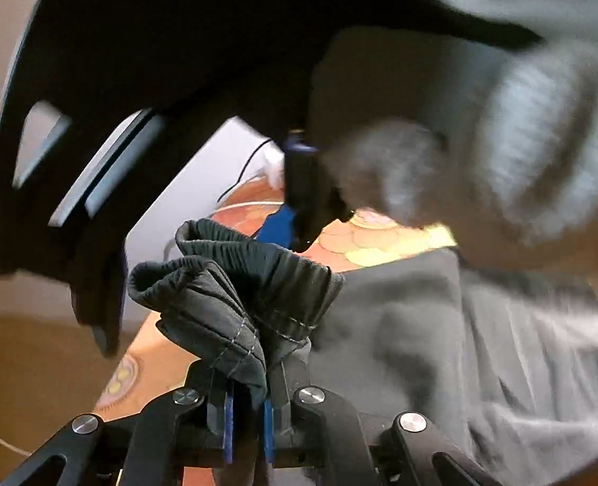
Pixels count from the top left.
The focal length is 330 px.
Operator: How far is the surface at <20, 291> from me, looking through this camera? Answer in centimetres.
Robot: 72.2
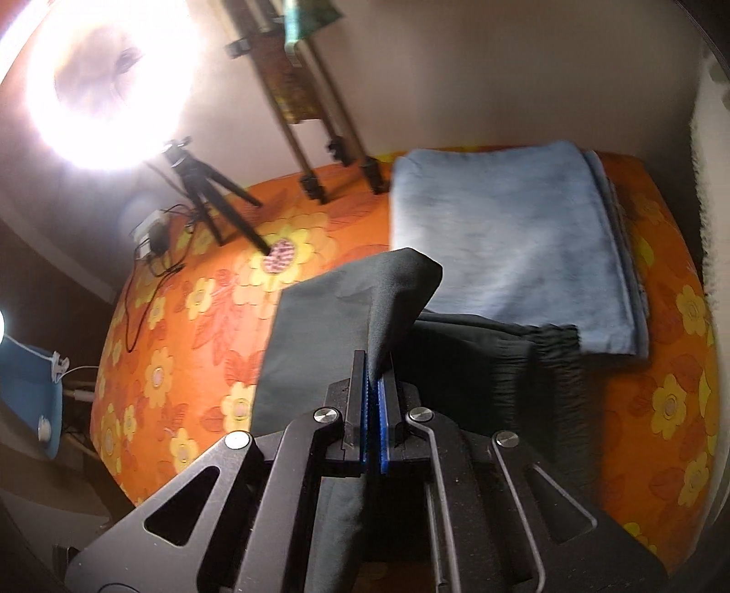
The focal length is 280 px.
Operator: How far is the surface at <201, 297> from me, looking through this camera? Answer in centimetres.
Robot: 37.7
